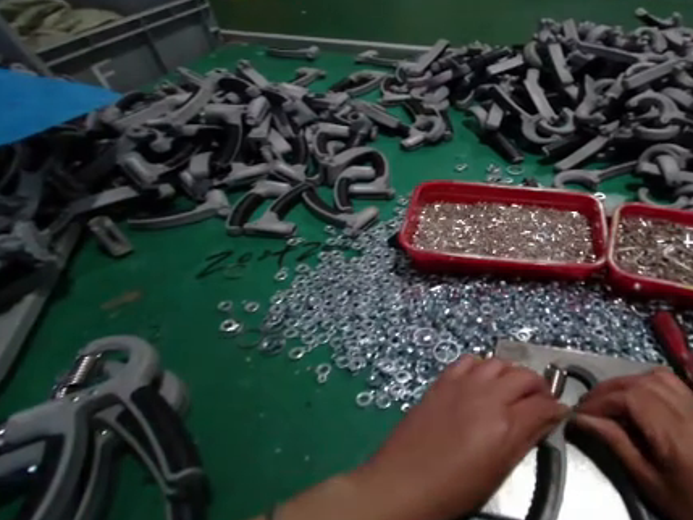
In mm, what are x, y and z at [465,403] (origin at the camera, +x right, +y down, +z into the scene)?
(79, 118, 355)

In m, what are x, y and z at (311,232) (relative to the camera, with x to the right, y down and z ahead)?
(-0.035, -0.044, 0.610)

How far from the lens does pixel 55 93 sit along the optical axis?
0.550m

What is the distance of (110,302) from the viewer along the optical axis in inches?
23.43

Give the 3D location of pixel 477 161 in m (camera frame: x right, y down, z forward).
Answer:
(0.179, -0.176, 0.669)

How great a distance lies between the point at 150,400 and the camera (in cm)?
41.4

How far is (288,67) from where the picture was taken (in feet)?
3.108

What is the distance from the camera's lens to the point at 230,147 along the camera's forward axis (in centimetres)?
66.9

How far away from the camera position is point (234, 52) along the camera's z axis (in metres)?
1.035

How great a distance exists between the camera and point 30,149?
604mm

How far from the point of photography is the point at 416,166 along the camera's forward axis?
2.230 ft

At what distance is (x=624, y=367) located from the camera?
0.416 metres
